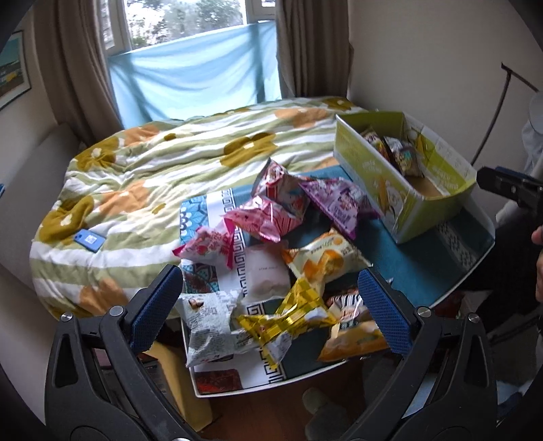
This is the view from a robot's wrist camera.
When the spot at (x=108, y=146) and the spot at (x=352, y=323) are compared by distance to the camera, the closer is the spot at (x=352, y=323).
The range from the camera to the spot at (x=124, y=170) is 89.2 cm.
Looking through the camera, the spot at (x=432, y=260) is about 31.3 cm away.
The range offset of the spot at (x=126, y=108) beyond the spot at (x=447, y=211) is 83.9 cm.
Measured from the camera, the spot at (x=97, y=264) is 52.4 cm away.
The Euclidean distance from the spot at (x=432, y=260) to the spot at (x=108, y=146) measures 143.2 cm.
